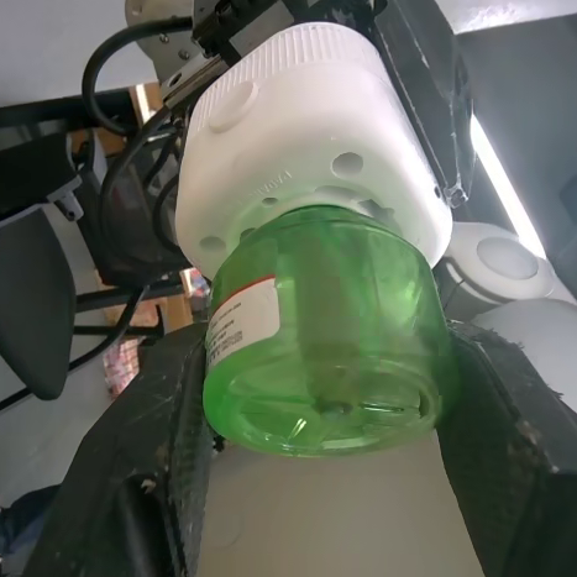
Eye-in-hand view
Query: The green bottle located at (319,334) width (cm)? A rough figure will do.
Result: roughly 4 centimetres
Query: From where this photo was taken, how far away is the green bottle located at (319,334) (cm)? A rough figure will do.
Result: roughly 7 centimetres
